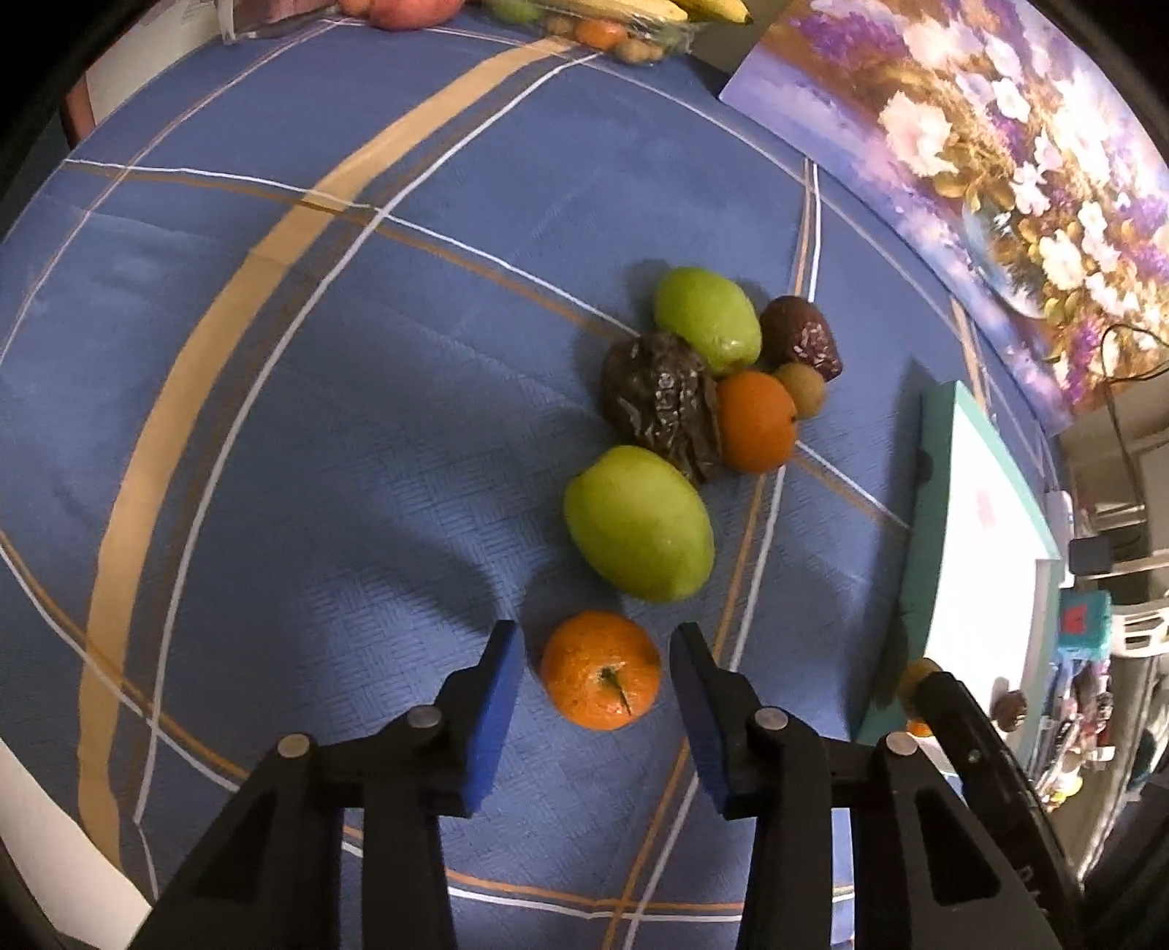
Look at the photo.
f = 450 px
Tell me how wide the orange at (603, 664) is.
3.4 cm
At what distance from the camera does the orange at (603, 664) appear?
11.9 cm
